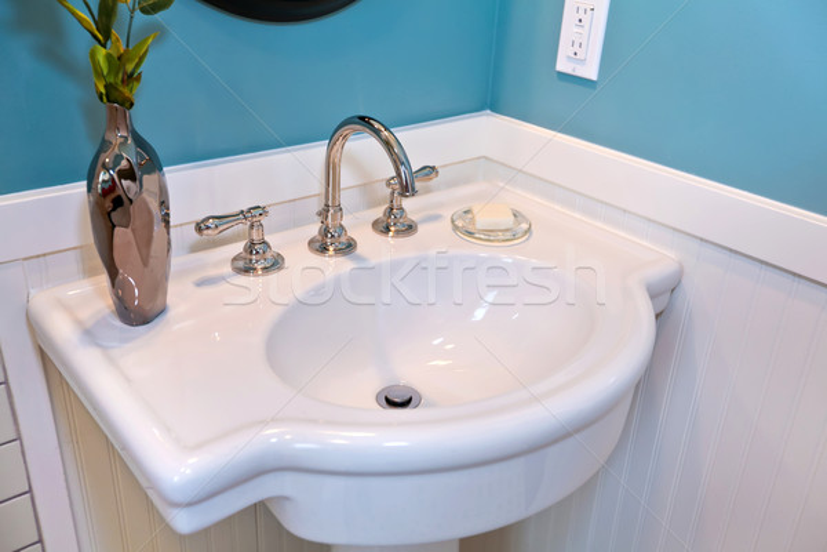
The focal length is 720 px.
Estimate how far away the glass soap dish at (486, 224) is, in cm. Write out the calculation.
Endpoints: (451, 224), (531, 224)
True size: about 12.3 cm
Size in the image = 531 - 451 = 80 px
Distance from the camera = focal length * true size / size in the image = 720 * 12.3 / 80 = 110.7 cm
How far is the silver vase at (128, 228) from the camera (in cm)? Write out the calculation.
Endpoints: (117, 104), (140, 325)
True size: about 24.1 cm
Size in the image = sqrt((140 - 117)^2 + (325 - 104)^2) = 222 px
Distance from the camera = focal length * true size / size in the image = 720 * 24.1 / 222 = 78.2 cm
